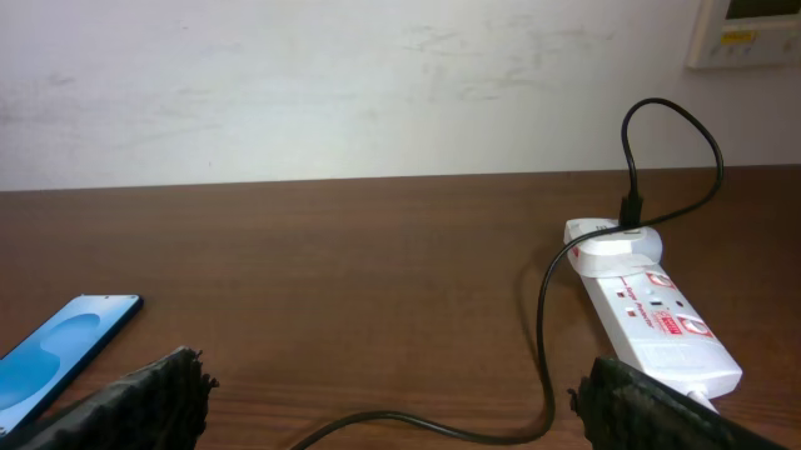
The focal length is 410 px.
Query: Along the gripper's pointing direction, would the phone lie beyond a 300 millimetres advance? Yes or no?
Result: no
Query: Could you work out how far sideways the hand needs to shift to line up with the phone?
Result: That's 286 millimetres left.
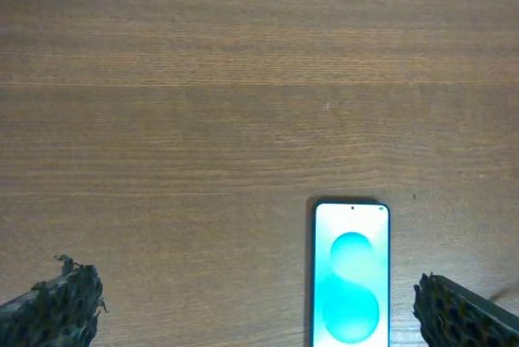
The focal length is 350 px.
Query: Along the gripper's pointing direction, would the phone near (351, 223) lie beyond a 110 millimetres advance? Yes or no?
Result: yes
Query: Could you work out how far sideways the hand needs to shift to line up with the phone?
Result: That's 83 millimetres right.
